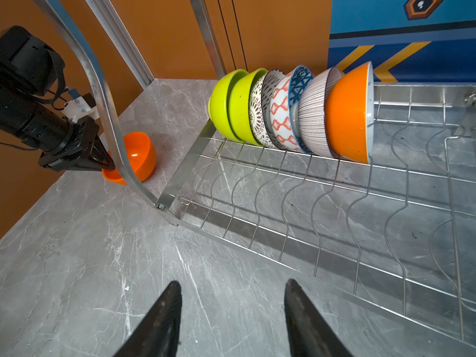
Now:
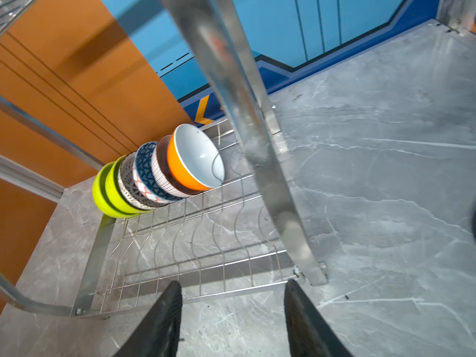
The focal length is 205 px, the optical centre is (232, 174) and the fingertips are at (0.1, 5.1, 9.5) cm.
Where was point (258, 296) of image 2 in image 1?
[378, 320]
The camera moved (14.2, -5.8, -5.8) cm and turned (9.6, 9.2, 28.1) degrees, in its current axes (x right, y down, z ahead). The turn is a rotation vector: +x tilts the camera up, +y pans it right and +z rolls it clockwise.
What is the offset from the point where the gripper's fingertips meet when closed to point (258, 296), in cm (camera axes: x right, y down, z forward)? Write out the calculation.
In image 1: (378, 320)
Lens distortion: small
With the camera's turn undone = (378, 320) rotated by (-9.6, -9.2, -28.1) degrees = (402, 273)
Parallax in x = 402 - 258 = 144 px
Pixels from centre = 402 - 232 = 170 px
Depth = (focal length × move right - pixels from centre × move ahead) / parallax = (205 × 14.2 - 170 × (-5.8)) / 144 = (2911 - (-986)) / 144 = 3897 / 144 = 27.1 cm
Right of the camera ≈ 3.5 cm
Down from the camera ≈ 15.1 cm
Offset = (right, down, depth) - fingertips = (3.5, 15.1, 27.1) - (0.1, 5.1, 9.5) = (3.4, 10.0, 17.6) cm
Between the fingers? no
